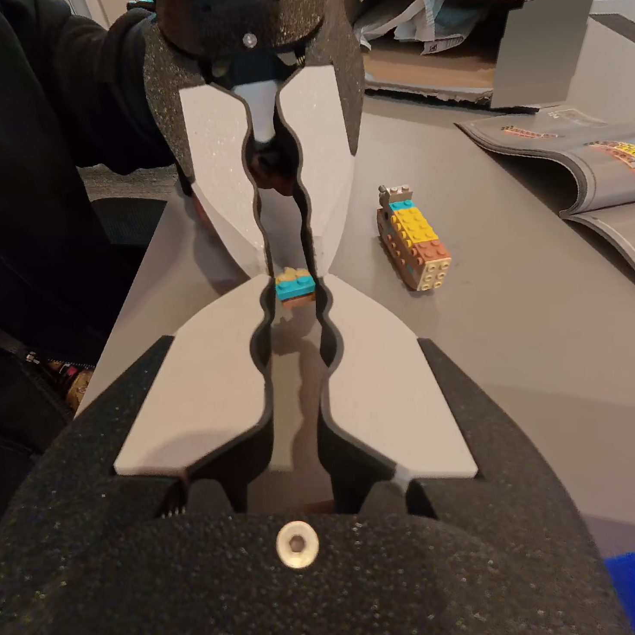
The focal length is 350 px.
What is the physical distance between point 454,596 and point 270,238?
0.788ft

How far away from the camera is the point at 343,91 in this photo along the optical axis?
147 millimetres

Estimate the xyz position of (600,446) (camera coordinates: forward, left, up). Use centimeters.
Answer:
(17.6, -13.2, -6.0)

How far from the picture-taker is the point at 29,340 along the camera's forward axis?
7.65 inches

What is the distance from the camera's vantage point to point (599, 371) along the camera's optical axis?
19.8cm

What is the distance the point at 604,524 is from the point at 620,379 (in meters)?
0.078

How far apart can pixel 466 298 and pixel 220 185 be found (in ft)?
0.542

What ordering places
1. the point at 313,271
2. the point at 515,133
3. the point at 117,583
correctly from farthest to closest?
the point at 515,133, the point at 313,271, the point at 117,583

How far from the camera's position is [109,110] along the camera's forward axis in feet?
0.916

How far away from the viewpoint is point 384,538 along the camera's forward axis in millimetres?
52

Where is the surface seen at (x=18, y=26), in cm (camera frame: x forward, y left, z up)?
(24.6, 23.2, 22.6)

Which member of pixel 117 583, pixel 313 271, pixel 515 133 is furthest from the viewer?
pixel 515 133

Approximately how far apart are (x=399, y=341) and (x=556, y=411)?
13.8cm

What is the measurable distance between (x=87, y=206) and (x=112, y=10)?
141.86 inches

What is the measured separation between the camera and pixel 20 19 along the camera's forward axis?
24.4 centimetres

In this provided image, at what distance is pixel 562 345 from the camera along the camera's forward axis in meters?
0.208

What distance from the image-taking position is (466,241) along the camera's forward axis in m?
0.259

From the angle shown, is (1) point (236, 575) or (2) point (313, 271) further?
(2) point (313, 271)

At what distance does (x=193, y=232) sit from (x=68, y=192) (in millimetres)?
94

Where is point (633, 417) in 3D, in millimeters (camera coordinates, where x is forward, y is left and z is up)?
(184, -155, -48)

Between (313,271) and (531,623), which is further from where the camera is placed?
(313,271)

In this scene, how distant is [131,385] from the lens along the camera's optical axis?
0.254 ft
